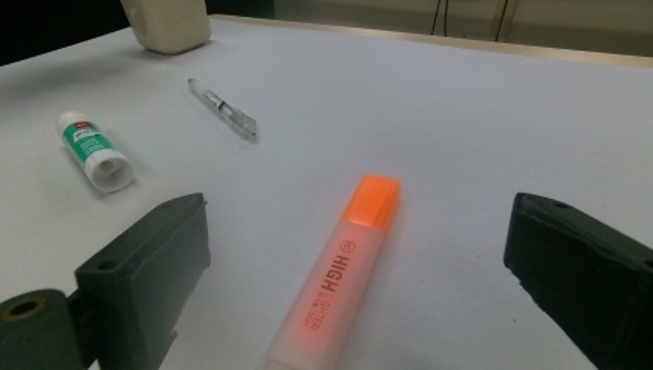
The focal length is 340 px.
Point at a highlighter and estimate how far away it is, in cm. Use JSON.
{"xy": [311, 335], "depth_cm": 12.5}
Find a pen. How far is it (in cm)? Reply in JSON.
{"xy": [244, 124], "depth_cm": 26.2}
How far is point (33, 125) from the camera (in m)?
0.30
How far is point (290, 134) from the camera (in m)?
0.26
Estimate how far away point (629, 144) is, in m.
0.22
